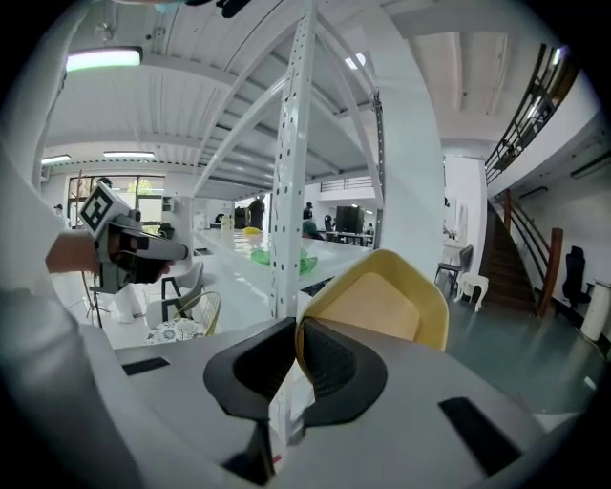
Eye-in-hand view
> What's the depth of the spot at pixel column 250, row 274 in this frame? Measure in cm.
approx. 31.5cm
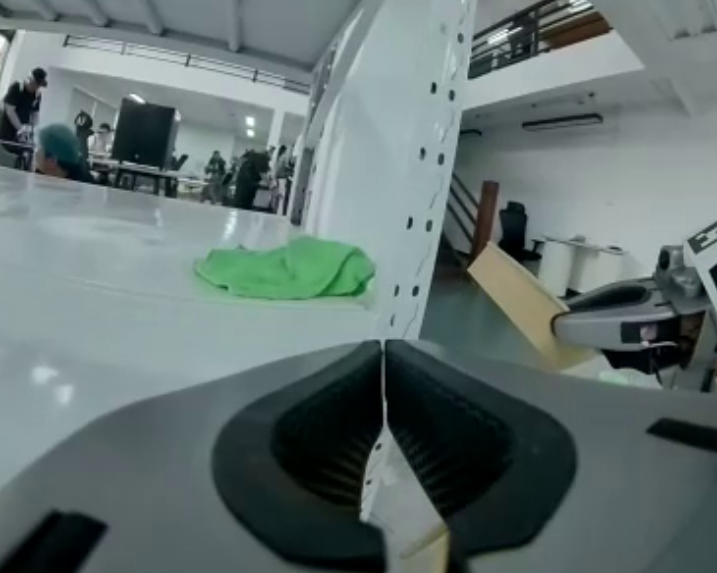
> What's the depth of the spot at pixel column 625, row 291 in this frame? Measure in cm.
approx. 21.6cm
